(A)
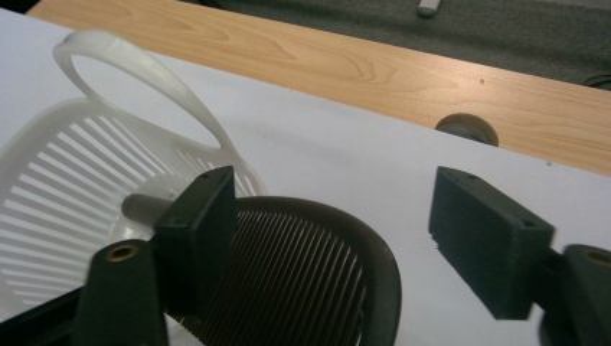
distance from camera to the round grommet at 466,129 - 10.4 in.
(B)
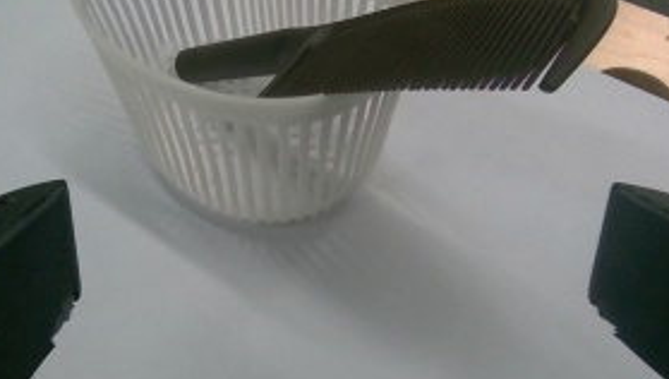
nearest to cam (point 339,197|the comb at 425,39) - The comb at 425,39.
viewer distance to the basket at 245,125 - 6.7 in.
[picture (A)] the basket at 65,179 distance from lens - 7.1 in.
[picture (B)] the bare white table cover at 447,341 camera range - 8.6 in.
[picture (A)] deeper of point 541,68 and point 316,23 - Point 316,23.
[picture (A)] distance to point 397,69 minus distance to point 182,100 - 7.4 in.
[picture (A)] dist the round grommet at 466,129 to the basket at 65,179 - 11.5 in.
